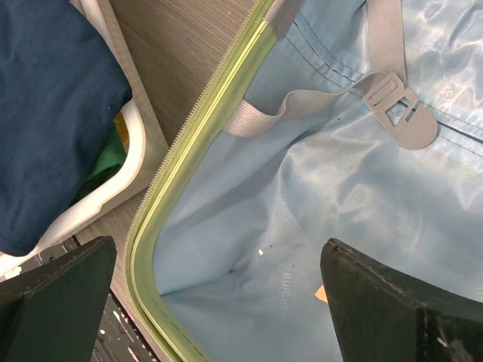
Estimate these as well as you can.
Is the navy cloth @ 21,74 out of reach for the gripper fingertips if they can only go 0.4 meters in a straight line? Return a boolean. False
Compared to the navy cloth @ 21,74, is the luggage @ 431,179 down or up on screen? Down.
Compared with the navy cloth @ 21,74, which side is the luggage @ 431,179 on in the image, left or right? Right.
